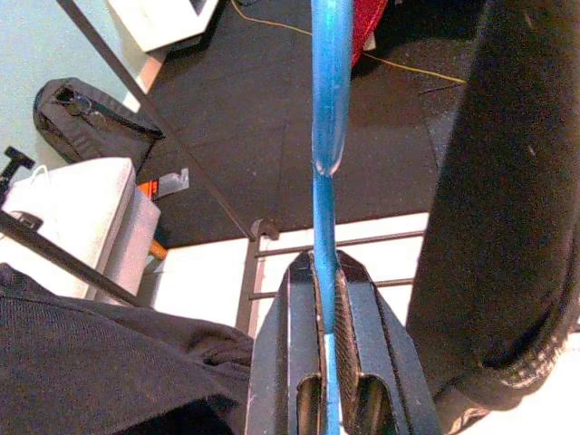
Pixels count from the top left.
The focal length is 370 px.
**Verify: pixel 387,353 has smaller depth from the camera than pixel 68,171.**
yes

**Do you think pixel 314,420 or pixel 118,198 is closer to the camera? Answer in a sentence.**
Pixel 314,420 is closer.

**Tell me the distance between the camera and pixel 360,420. Tell me briefly.**
7.4 centimetres.

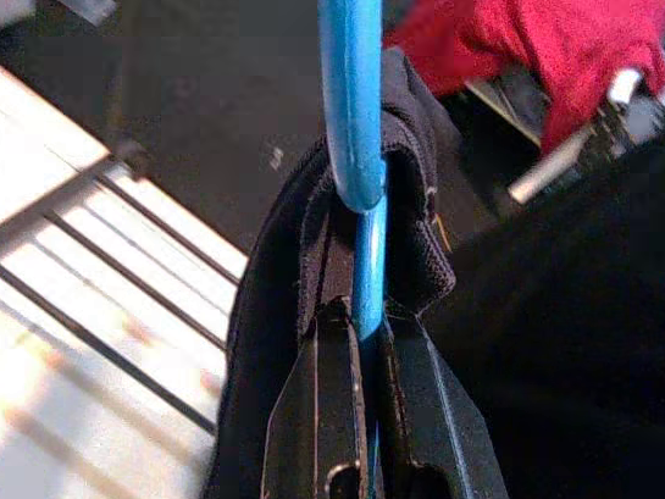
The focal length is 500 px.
**Verify: pixel 38,364 has smaller depth from the camera than pixel 82,162.**
yes

**Do you think pixel 181,372 or pixel 4,467 is closer to the camera? Answer in a sentence.**
Pixel 4,467 is closer.

**Tell me the distance between the camera and pixel 21,387. Tell me briefly.**
72.2 centimetres.

